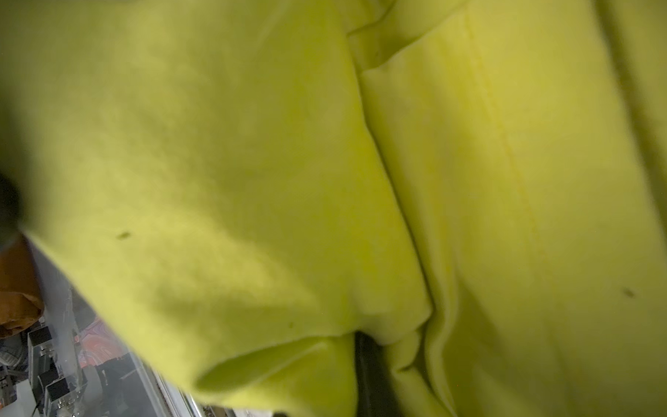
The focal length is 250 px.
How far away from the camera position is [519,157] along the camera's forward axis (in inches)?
2.46

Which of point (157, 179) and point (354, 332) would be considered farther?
point (354, 332)

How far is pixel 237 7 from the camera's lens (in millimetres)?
53

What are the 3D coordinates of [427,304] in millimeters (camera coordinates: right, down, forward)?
(32, 31, 86)

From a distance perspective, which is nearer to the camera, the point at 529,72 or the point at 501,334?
the point at 529,72

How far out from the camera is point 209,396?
7.1 cm

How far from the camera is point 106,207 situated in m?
0.053

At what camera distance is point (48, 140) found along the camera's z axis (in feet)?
0.170

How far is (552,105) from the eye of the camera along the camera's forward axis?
0.059 metres

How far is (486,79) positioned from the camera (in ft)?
0.202

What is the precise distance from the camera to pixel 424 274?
0.285 ft

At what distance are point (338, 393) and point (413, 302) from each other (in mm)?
36

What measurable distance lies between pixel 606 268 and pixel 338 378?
0.073 meters

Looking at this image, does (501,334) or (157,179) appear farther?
(501,334)

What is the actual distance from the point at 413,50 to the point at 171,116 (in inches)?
2.44

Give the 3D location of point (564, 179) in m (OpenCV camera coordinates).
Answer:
(0.055, -0.006, 0.060)

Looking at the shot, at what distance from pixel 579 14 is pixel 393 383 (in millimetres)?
101

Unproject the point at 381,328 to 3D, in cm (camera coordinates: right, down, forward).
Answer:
(1.6, 3.7, 8.2)

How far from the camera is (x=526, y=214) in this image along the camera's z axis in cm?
6.5

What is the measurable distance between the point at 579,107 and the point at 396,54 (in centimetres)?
4.4

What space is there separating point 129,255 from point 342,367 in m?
0.063
